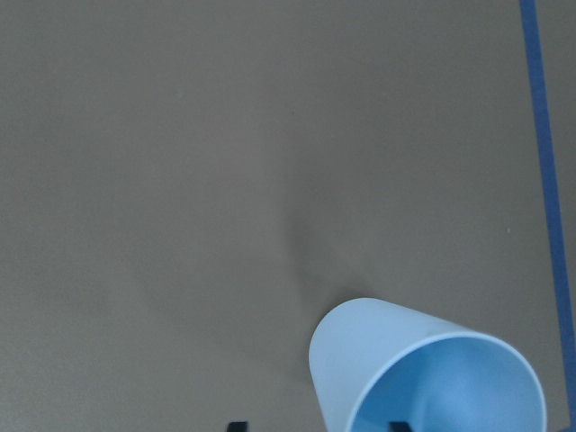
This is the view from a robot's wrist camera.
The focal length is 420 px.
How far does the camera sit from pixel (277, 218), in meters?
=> 0.210 meters
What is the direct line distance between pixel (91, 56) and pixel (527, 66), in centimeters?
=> 22.8 centimeters
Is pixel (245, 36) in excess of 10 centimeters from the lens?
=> Yes
